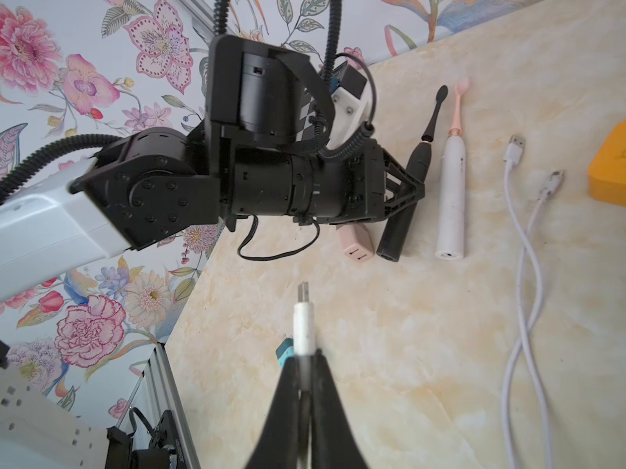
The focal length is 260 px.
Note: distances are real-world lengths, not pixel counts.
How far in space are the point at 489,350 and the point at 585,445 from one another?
0.212 feet

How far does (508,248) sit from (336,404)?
240mm

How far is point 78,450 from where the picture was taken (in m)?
0.300

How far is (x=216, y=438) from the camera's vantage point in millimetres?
401

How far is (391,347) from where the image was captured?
10.90 inches

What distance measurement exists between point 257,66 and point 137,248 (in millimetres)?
126

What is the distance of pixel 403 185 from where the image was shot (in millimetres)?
275

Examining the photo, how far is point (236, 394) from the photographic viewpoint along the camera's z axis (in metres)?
0.408

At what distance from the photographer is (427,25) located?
1.383ft

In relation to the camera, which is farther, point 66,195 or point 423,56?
point 423,56

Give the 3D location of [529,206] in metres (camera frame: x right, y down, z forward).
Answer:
(0.195, -0.024, 0.244)

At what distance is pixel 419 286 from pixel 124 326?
69.5cm

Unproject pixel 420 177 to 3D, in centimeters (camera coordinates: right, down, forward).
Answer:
(12.6, -6.3, 31.2)

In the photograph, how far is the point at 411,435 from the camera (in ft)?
0.778

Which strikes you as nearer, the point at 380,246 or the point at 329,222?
the point at 329,222

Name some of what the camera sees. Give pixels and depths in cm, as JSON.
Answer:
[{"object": "white USB plug", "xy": [303, 325], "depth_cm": 8.7}]

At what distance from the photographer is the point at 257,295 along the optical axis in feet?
1.544

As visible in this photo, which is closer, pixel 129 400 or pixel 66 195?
pixel 66 195
